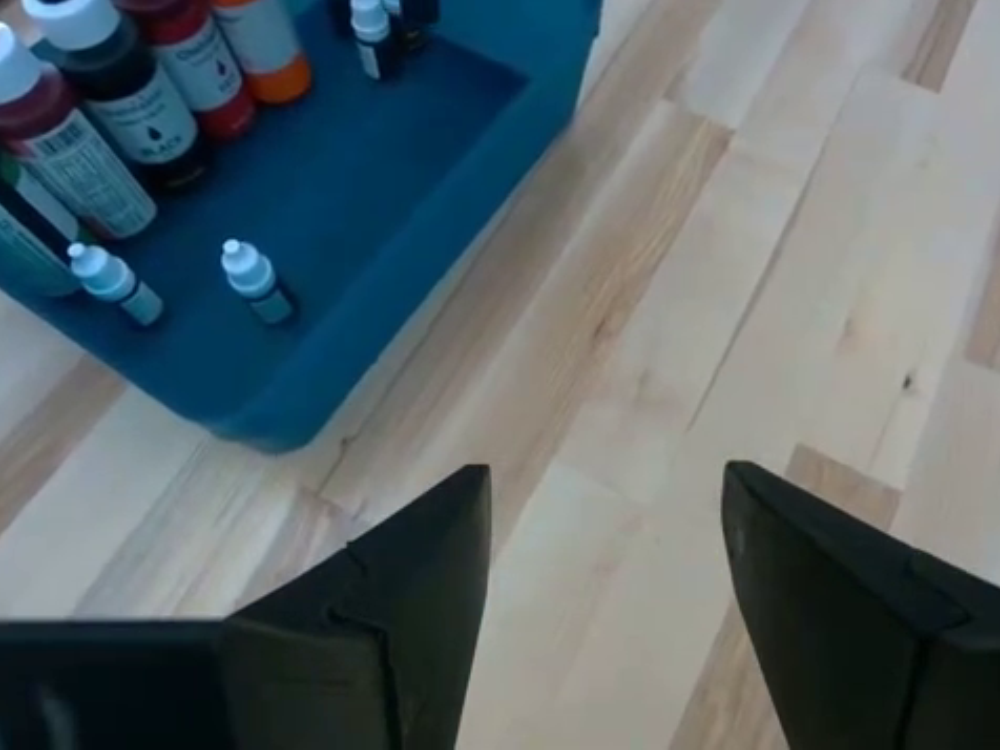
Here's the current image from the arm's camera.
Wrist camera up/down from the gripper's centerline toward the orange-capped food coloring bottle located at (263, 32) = Up.
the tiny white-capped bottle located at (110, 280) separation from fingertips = 25 cm.
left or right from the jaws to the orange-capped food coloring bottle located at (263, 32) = Left.
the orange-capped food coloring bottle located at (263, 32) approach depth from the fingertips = 26 cm.
